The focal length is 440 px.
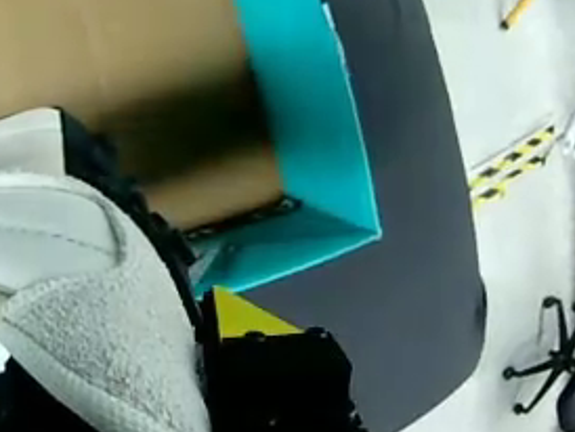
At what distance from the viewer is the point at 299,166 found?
1.236 feet

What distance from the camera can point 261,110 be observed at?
1.318 feet

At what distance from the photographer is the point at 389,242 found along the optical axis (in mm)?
498

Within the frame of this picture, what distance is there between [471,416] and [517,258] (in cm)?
76.9

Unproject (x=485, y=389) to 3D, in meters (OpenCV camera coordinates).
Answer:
(0.978, 0.849, 1.872)

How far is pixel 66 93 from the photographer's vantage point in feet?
1.09

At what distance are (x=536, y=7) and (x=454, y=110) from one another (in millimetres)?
795

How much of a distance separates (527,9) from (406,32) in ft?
5.40

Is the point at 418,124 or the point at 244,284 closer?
the point at 244,284

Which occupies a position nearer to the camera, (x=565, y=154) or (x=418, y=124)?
(x=418, y=124)

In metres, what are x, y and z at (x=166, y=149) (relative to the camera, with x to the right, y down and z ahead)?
(-0.105, -0.057, 0.374)

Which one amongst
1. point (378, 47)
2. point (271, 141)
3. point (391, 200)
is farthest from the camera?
point (391, 200)

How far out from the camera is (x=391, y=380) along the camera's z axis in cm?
54.8

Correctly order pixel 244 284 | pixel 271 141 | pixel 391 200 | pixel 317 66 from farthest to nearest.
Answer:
pixel 391 200
pixel 271 141
pixel 317 66
pixel 244 284

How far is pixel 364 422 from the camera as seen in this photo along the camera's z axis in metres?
0.55

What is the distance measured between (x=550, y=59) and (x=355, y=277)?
1861mm

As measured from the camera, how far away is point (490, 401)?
1.92m

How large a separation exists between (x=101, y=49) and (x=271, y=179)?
0.20 meters

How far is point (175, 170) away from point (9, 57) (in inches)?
7.05

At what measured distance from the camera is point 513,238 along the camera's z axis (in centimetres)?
174.6

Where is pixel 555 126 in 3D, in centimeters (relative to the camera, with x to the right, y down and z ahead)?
(128.2, -33.3, 179.1)

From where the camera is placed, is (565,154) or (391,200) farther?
(565,154)

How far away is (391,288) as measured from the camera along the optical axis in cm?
51.3
